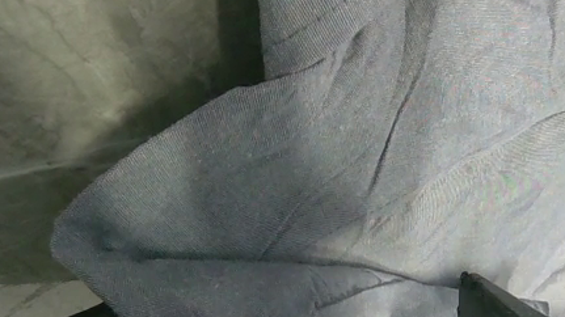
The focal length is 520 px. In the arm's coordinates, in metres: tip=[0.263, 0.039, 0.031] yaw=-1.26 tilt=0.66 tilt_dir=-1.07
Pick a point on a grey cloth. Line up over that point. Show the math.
Grey cloth: at (493, 88)
Where the gripper would land: (281, 237)
Error right in the picture ≈ 0.076 m
Error up in the picture ≈ 0.032 m
Picture right, in the arm's axes = (cos(yaw), sin(yaw)) = (cos(-1.26), sin(-1.26)) = (0.306, -0.952)
Picture up, in the arm's axes = (-sin(yaw), cos(yaw)) = (0.952, 0.306)
Move = error right × picture right + error up × picture up = 0.076 × (0.306, -0.952) + 0.032 × (0.952, 0.306) = (0.054, -0.063) m
New position = tip + move = (0.263, 0.039) + (0.054, -0.063) = (0.317, -0.024) m
Length of the move = √(0.054² + (-0.063)²) = 0.083 m
Lined up before the move (within 0.02 m)? 0.083 ≥ 0.02, so no
